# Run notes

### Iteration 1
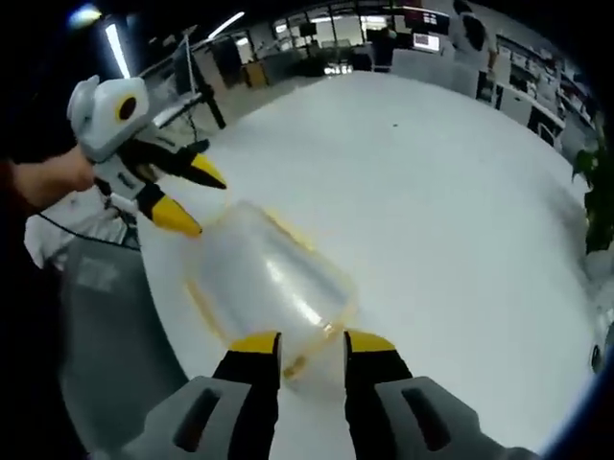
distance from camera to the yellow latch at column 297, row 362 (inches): 7
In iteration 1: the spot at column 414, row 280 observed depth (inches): 8

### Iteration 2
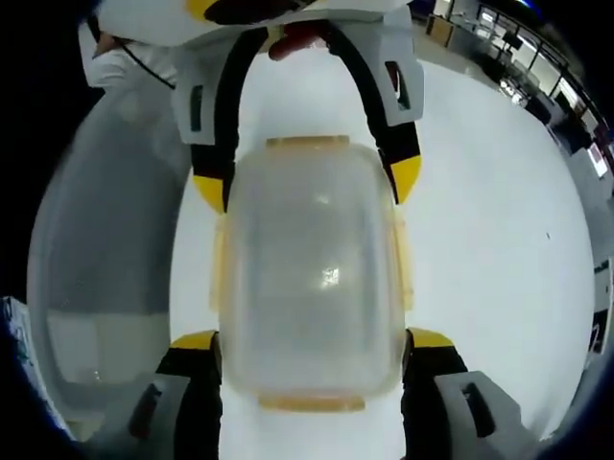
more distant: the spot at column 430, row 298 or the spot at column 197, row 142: spot at column 430, row 298
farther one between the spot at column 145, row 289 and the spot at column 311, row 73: spot at column 311, row 73
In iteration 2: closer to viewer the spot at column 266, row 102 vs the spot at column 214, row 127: spot at column 214, row 127
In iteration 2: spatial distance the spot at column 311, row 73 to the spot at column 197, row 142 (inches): 12
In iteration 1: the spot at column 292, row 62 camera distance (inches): 133
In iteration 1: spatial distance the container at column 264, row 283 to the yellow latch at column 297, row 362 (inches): 4
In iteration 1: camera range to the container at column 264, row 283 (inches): 9
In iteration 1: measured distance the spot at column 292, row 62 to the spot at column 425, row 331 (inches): 206
